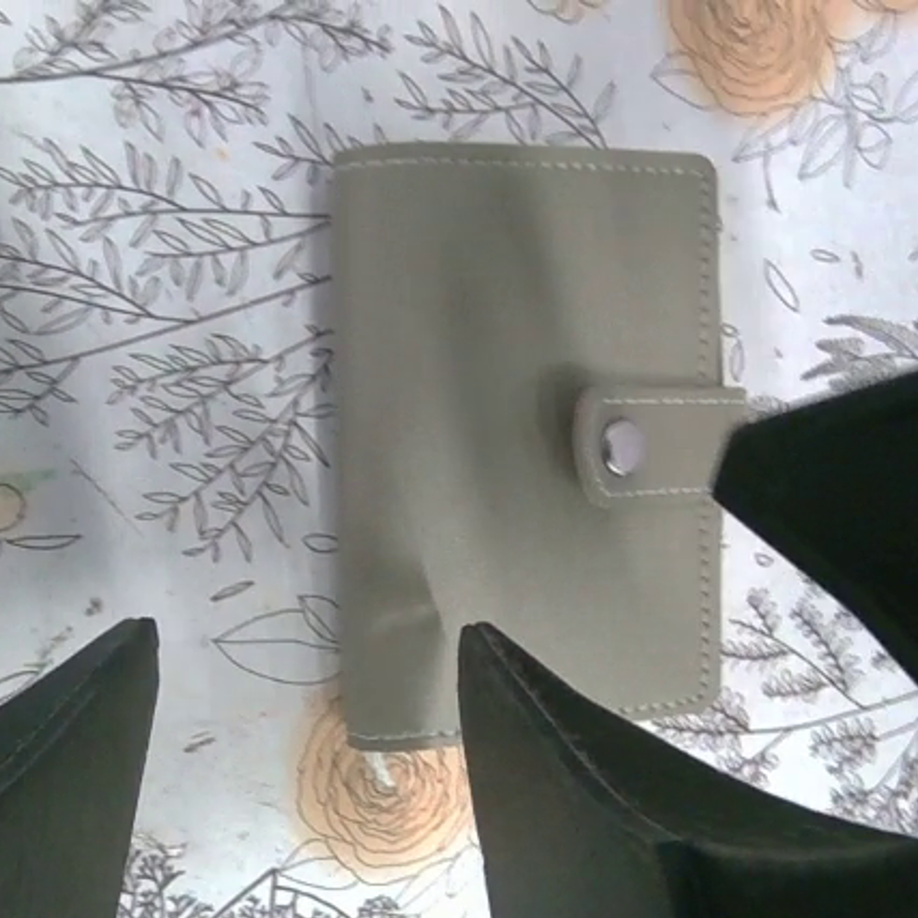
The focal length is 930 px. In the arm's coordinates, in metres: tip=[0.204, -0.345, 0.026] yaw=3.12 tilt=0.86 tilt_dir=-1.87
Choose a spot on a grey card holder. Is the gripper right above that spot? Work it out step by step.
Grey card holder: pixel (536, 403)
Going straight down, the gripper lands at: (275, 620)
Gap right in the image: about 0.050 m
Gap up in the image: about 0.040 m
Image right, in the arm's axes = (cos(yaw), sin(yaw)) = (cos(3.12), sin(3.12)) = (-1.000, 0.022)
Image up, in the arm's axes = (-sin(yaw), cos(yaw)) = (-0.022, -1.000)
Move = gap right * image right + gap up * image up = 0.050 * (-1.000, 0.022) + 0.040 * (-0.022, -1.000) = (-0.051, -0.039) m
New position = tip + move = (0.204, -0.345) + (-0.051, -0.039) = (0.153, -0.384) m
Distance to move = sqrt((-0.051)^2 + (-0.039)^2) = 0.064 m
Lined up (within 0.02 m)? 0.064 >= 0.02, so no
